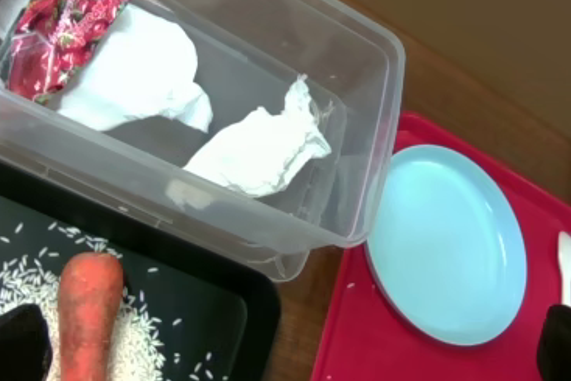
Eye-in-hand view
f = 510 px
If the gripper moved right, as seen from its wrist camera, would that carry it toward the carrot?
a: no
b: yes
a

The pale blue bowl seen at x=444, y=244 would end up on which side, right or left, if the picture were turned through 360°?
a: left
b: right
b

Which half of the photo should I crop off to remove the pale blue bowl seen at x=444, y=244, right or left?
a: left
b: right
b

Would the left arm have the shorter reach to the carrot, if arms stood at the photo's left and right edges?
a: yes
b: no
a

